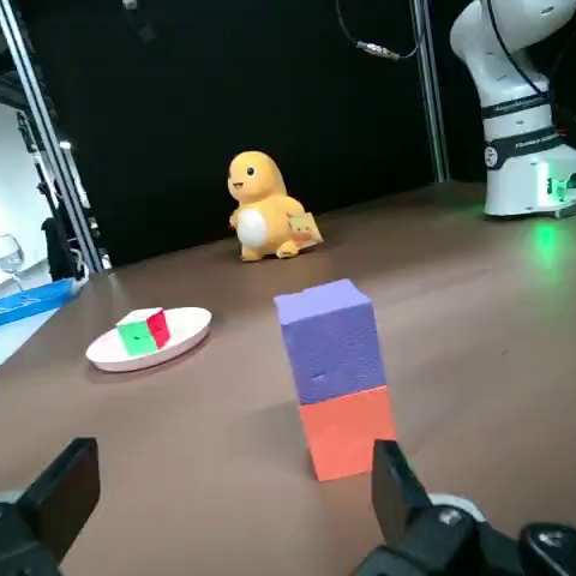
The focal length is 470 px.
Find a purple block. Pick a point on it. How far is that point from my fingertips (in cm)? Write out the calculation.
Where the fingertips would meet: at (239, 445), depth ≈ 15.6 cm
Purple block: at (327, 321), depth ≈ 29.4 cm
Forward = object depth − fingertip depth = 29.4 − 15.6 = 13.8 cm
Right of the fingertips ≈ 4.8 cm
Down from the fingertips ≈ -3.4 cm
Distance = √(forward² + right² + down²) = √(13.8² + 4.8² + (-3.4)²) = 15.0 cm
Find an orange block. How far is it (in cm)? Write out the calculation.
Position in the image: (342, 426)
Opposite edges: (308, 444), (393, 424)
Apparent size = √((393 − 308)² + (444 − 424)²) = 87 px
Physical size ≈ 6.0 cm
Distance from the camera = focal length × physical size / apparent size = 470 × 6.0 / 87 = 32.4 cm
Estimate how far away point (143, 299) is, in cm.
98.0
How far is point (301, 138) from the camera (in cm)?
144.2
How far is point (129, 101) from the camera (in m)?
1.350
